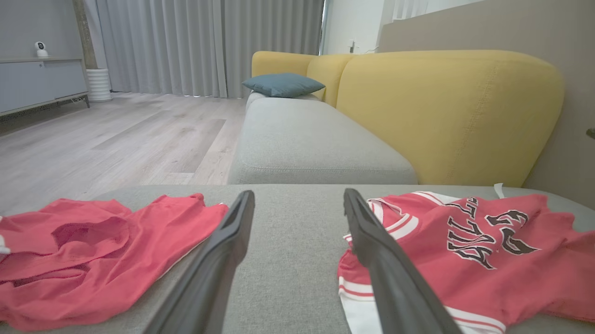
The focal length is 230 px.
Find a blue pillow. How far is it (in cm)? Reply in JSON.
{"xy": [284, 85], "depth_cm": 161.2}
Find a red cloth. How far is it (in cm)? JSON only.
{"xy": [94, 249], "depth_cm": 24.0}
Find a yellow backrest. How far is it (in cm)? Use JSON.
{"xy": [461, 107], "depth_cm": 58.7}
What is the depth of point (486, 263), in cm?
26.1
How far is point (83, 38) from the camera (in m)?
2.370
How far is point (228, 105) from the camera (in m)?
2.996
